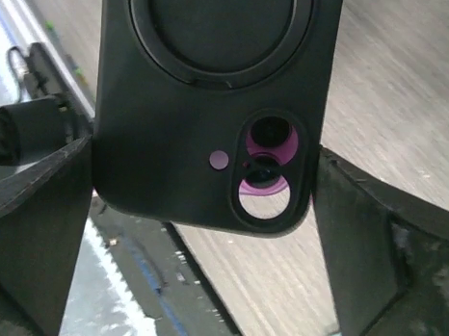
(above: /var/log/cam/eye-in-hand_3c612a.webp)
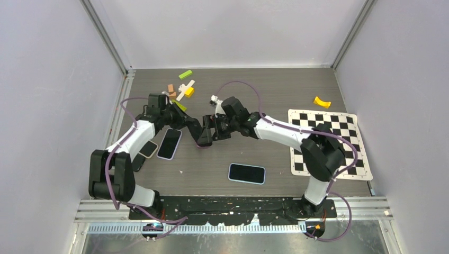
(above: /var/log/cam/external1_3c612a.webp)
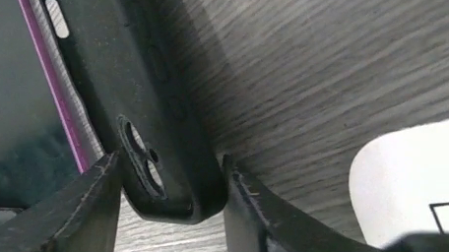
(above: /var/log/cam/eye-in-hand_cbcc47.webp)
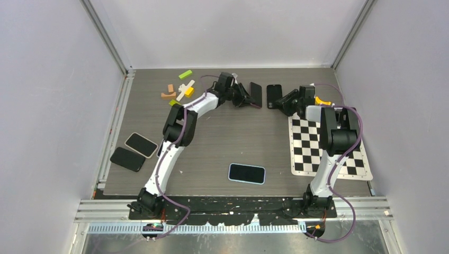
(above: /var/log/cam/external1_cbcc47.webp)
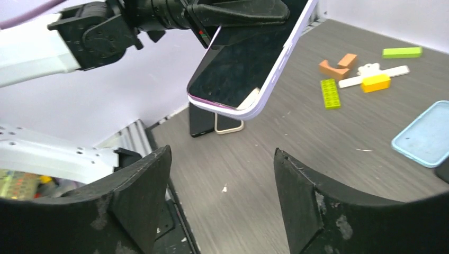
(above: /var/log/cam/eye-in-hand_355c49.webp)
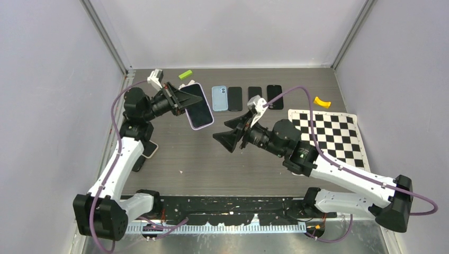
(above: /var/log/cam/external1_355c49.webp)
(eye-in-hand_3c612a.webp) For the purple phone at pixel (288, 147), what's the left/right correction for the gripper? Probably 28 millimeters right.
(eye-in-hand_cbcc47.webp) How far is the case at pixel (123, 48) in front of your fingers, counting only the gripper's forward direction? About 38 millimeters along the axis.
